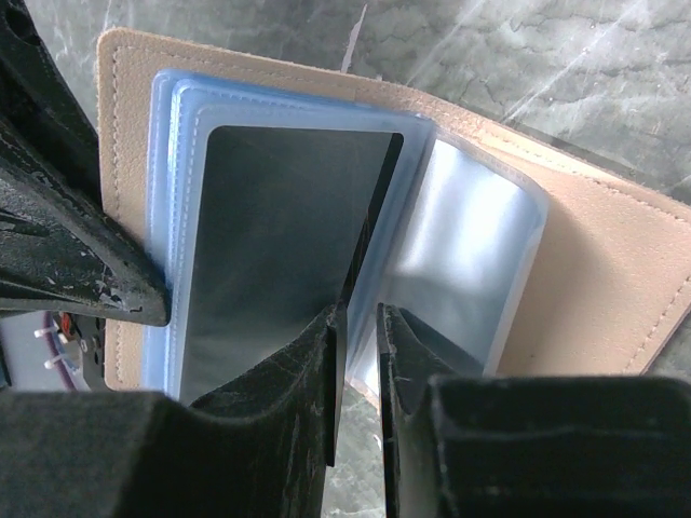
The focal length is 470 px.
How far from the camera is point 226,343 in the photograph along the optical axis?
0.13 meters

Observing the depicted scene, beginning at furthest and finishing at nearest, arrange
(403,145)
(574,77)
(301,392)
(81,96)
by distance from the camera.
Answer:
(81,96), (403,145), (574,77), (301,392)

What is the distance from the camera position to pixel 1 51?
115 mm

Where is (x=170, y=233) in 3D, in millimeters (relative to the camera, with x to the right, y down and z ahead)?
(-43, -6, 118)

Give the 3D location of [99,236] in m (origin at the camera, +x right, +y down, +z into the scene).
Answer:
(-0.059, -0.005, 0.117)

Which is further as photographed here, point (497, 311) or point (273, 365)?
point (497, 311)

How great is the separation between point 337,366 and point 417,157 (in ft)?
0.20

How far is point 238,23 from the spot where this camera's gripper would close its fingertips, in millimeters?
124

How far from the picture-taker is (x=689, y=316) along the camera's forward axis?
94 mm

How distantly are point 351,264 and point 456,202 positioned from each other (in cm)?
3.6

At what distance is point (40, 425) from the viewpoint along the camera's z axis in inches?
1.33

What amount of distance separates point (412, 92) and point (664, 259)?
0.08 meters

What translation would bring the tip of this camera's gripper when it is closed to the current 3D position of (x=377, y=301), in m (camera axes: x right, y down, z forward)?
(0.005, -0.004, 0.001)

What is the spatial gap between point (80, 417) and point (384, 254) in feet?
0.37

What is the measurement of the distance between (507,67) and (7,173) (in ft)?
0.39

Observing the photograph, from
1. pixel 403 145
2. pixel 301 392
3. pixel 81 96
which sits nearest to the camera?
pixel 301 392

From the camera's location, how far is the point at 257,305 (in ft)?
0.42

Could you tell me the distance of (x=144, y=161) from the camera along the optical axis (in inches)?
4.43

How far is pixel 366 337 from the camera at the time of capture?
0.16m

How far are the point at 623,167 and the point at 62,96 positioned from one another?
0.449ft

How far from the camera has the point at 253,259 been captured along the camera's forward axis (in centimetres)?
11.9

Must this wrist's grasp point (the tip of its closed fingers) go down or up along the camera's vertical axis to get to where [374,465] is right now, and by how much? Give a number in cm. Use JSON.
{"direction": "down", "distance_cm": 6.0}

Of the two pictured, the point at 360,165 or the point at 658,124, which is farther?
the point at 360,165

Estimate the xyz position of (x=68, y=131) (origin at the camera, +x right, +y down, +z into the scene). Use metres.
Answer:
(-0.069, -0.032, 0.121)

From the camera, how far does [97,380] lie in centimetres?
37.3

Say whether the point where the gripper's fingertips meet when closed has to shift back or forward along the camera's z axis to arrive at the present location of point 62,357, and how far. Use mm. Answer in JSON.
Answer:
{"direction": "forward", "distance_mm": 304}

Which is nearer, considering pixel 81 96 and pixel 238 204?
pixel 238 204
